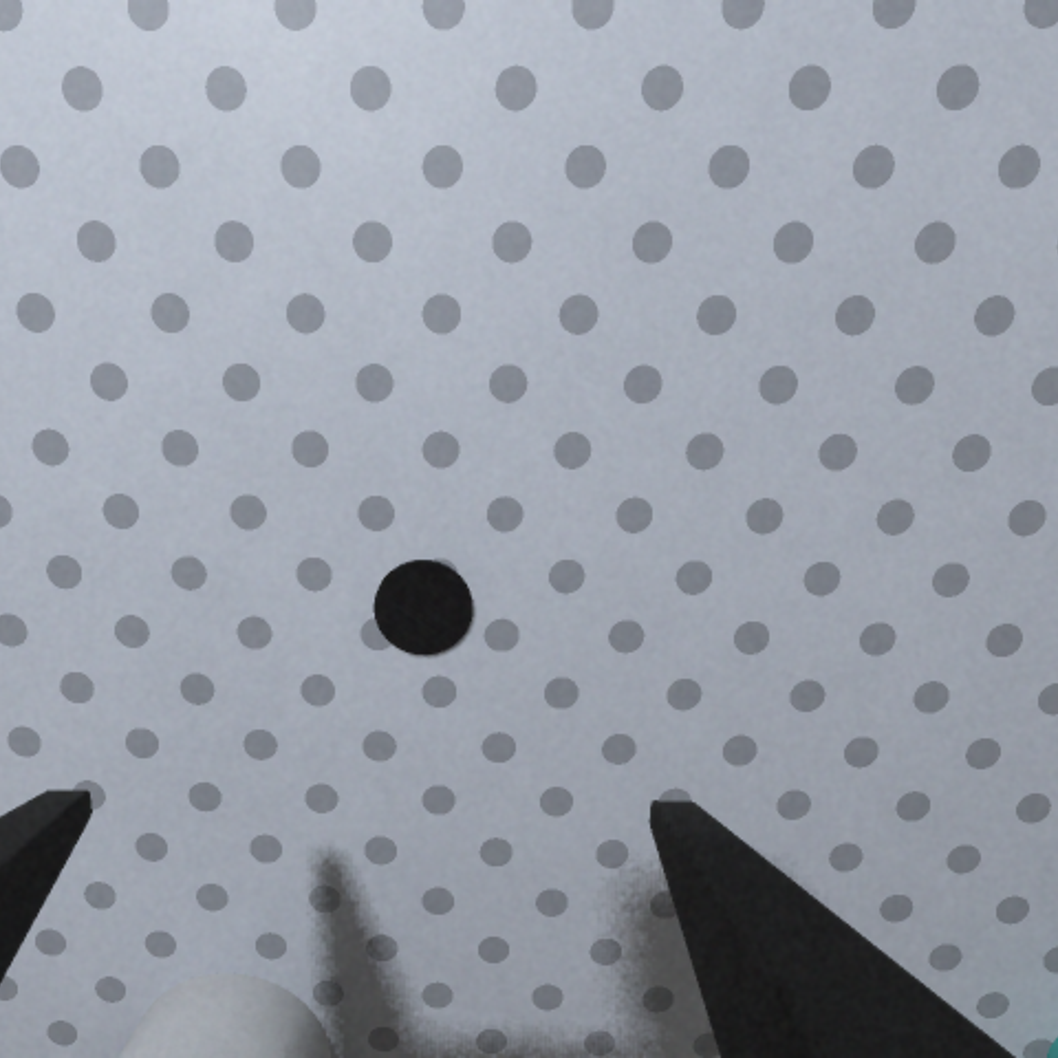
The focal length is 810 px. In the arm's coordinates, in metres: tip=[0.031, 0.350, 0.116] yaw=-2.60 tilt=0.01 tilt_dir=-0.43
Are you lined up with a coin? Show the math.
Coin: at (424, 607)
Spot straight below the gripper: (403, 599)
Error right in the image ≈ 0.005 m
Error up in the image ≈ -0.002 m
Image right, in the arm's axes = (cos(yaw), sin(yaw)) = (cos(-2.60), sin(-2.60)) = (-0.857, -0.516)
Image up, in the arm's axes = (-sin(yaw), cos(yaw)) = (0.516, -0.857)
Move = error right × image right + error up × image up = 0.005 × (-0.857, -0.516) + (-0.002) × (0.516, -0.857) = (-0.005, -0.001) m
New position = tip + move = (0.031, 0.350) + (-0.005, -0.001) = (0.026, 0.349) m
Length of the move = √((-0.005)² + (-0.001)²) = 0.005 m
Lined up (within 0.02 m)? 0.005 < 0.02, so yes
